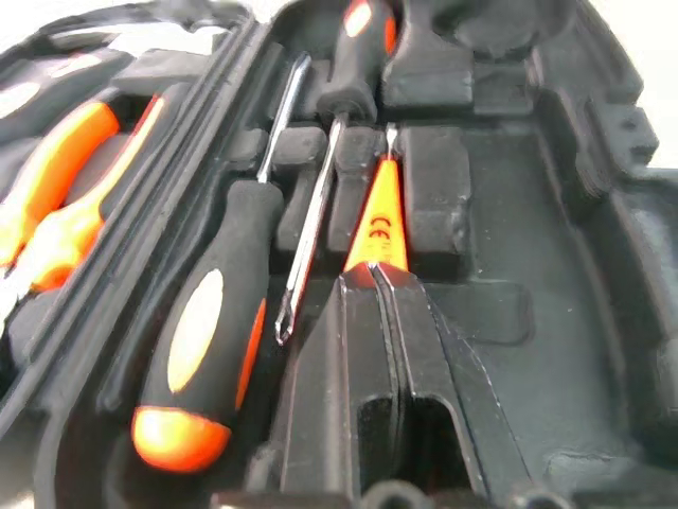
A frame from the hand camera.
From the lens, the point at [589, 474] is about 0.085 meters away.
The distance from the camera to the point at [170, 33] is 0.211 meters.
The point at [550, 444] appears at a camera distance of 0.087 meters.
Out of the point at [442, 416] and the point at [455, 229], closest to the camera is the point at [442, 416].
